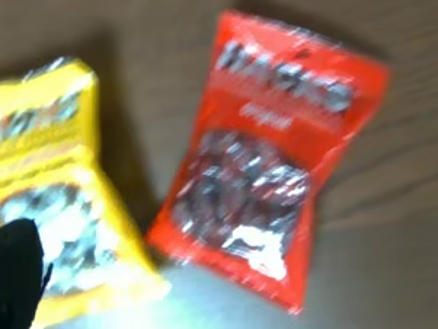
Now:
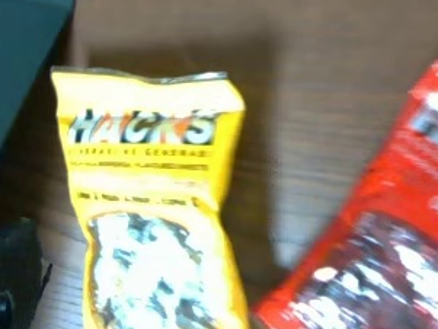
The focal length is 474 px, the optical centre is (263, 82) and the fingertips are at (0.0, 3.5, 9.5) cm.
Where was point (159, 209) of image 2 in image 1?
[46, 176]
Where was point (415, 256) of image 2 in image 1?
[241, 152]
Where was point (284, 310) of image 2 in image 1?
[166, 227]
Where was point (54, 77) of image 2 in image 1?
out of view
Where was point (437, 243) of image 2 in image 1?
[252, 137]
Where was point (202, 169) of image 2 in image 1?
[74, 135]
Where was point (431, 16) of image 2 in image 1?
out of view
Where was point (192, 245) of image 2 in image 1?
[81, 197]
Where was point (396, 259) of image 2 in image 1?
[230, 159]
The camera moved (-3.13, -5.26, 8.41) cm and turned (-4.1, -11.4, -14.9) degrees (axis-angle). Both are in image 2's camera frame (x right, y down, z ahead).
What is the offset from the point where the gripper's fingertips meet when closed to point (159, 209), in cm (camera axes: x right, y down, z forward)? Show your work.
In image 1: (46, 176)
Lens distortion: small
Without the rotation = (46, 176) rotated by (4.1, 11.4, 14.9) degrees = (141, 94)
Parallax in y = 94 - 209 = -115 px
Pixels from centre = 94 - 82 = 12 px
Depth = (focal length * move down - pixels from centre * move ahead) / parallax = (474 * (-5.26) - 12 * 8.41) / (-115) = (-2493.24 - 100.92) / (-115) = -2594.16 / (-115) = 22.6 cm
Right of the camera = (x - centre x) * depth / focal length = (159 - 263) * 22.6 / 474 = -5.0 cm
Down from the camera = (y - centre y) * depth / focal length = (209 - 82) * 22.6 / 474 = 6.1 cm
Offset = (right, down, depth) - fingertips = (-5.0, 6.1, 22.6) - (0.0, 3.5, 9.5) = (-5.0, 2.6, 13.1) cm
Is that point where the fingertips would close? no
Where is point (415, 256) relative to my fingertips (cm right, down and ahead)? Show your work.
In image 1: (241, 152)
Lens distortion: small
Without the rotation = (241, 152) rotated by (4.1, 11.4, 14.9) degrees = (322, 123)
Parallax in y = 123 - 256 = -133 px
Pixels from centre = 123 - 82 = 41 px
Depth = (focal length * move down - pixels from centre * move ahead) / parallax = (474 * (-5.26) - 41 * 8.41) / (-133) = (-2493.24 - 344.81) / (-133) = -2838.05 / (-133) = 21.3 cm
Right of the camera = (x - centre x) * depth / focal length = (415 - 263) * 21.3 / 474 = 6.8 cm
Down from the camera = (y - centre y) * depth / focal length = (256 - 82) * 21.3 / 474 = 7.8 cm
Offset = (right, down, depth) - fingertips = (6.8, 7.8, 21.3) - (0.0, 3.5, 9.5) = (6.8, 4.3, 11.8) cm
Is that point where the fingertips would close? no
